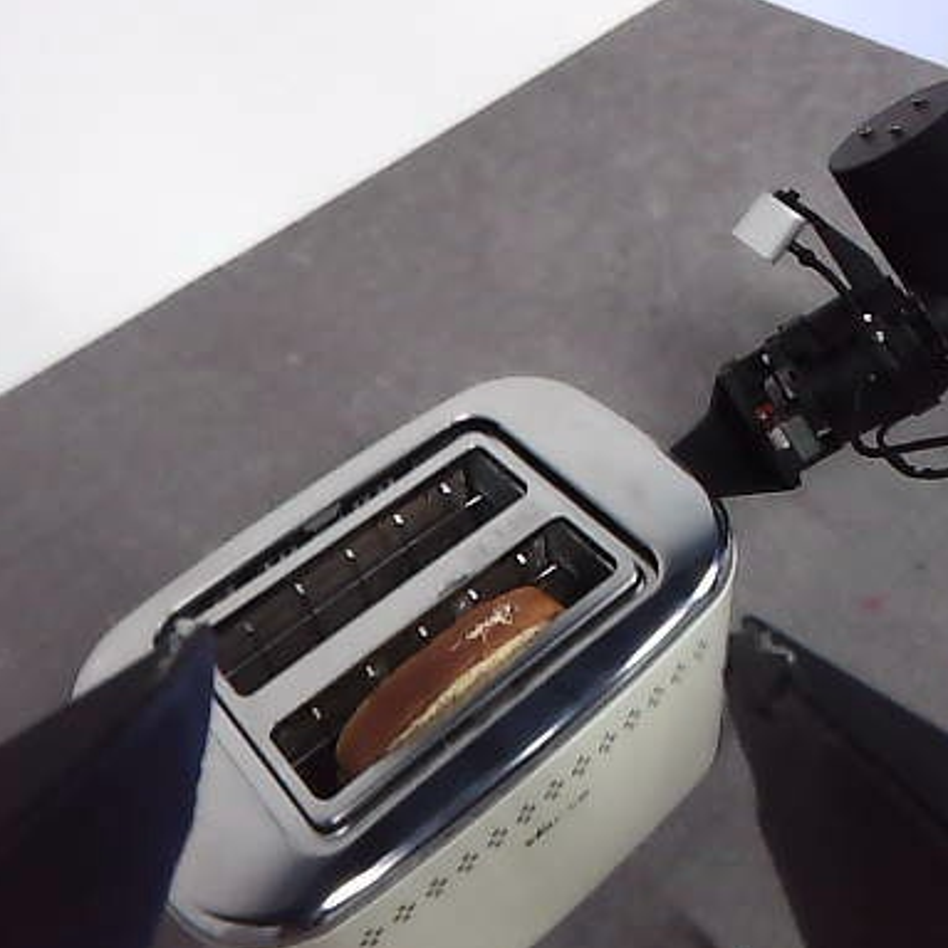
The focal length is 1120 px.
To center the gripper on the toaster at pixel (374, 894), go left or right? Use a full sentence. To reach the toaster at pixel (374, 894), the hand has to go left.
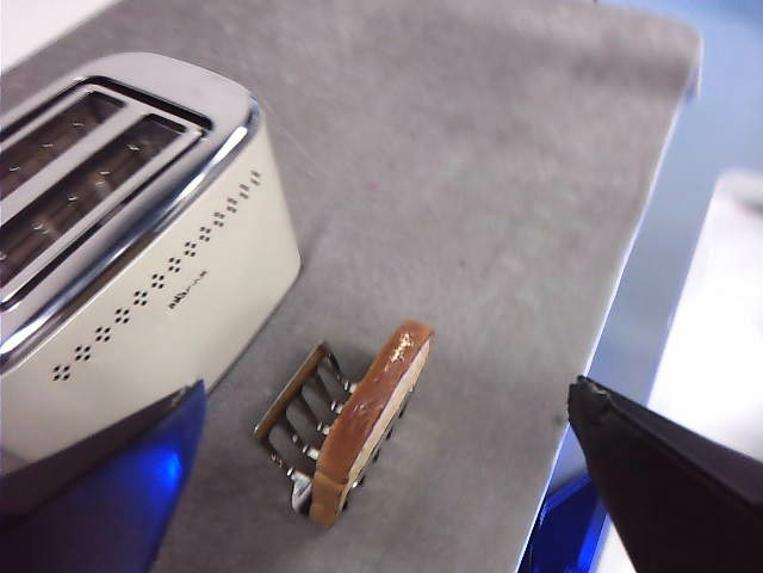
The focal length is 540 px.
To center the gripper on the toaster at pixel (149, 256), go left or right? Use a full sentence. To reach the toaster at pixel (149, 256), the hand has to go left.
